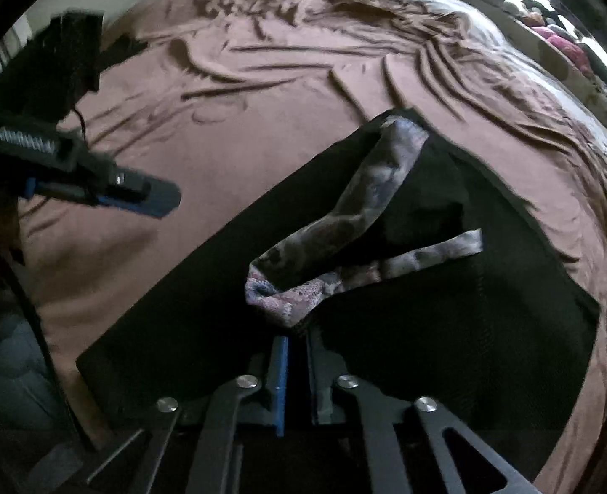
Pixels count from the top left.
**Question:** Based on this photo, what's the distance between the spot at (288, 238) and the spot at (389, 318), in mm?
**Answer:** 63

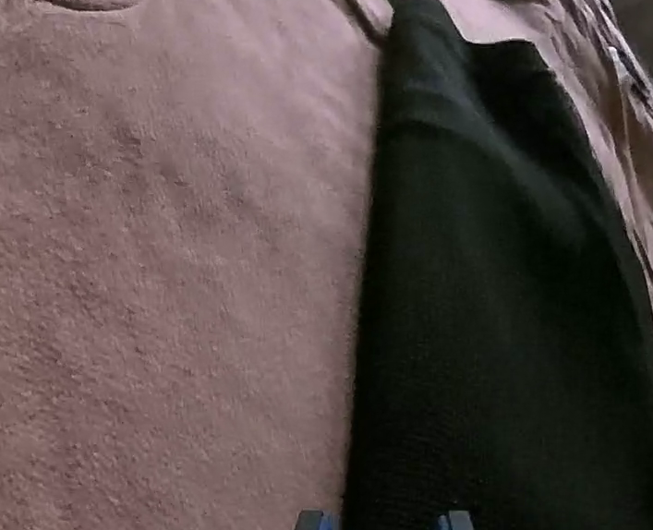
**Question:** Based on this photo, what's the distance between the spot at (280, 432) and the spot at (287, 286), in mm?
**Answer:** 47

